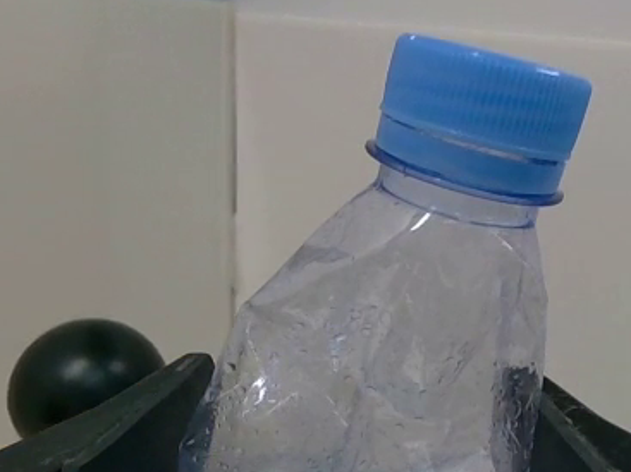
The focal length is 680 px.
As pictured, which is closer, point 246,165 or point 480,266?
point 480,266

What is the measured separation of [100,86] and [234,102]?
16.1 centimetres

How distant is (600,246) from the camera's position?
53.5cm

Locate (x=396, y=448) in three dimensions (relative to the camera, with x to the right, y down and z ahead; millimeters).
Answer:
(13, 34, 103)

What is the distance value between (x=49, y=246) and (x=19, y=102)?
0.378 feet

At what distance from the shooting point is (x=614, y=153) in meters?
0.517

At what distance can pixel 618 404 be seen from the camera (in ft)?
1.793

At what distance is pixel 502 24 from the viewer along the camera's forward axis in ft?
1.830

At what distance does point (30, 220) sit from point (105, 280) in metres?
0.094

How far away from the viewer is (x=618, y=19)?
0.501 metres

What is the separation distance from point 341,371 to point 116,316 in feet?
1.907

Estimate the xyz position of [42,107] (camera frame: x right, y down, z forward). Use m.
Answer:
(-0.211, -0.099, 0.561)

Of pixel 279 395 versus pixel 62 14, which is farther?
pixel 62 14

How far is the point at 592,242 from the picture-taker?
1.766 feet

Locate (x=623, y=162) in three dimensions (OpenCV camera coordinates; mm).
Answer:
(240, -58, 514)

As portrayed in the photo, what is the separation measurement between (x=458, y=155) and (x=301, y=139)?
1.963 feet

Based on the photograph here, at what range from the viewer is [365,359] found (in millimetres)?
104

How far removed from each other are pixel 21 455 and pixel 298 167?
615 mm

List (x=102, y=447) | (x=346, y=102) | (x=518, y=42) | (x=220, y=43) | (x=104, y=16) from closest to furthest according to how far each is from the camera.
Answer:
(x=102, y=447)
(x=518, y=42)
(x=104, y=16)
(x=346, y=102)
(x=220, y=43)

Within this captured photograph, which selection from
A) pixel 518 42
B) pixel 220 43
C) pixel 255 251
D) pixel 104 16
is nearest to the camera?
pixel 518 42

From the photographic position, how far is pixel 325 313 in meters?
0.109

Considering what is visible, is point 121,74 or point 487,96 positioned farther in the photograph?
point 121,74

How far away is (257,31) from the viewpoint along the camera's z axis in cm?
70.0
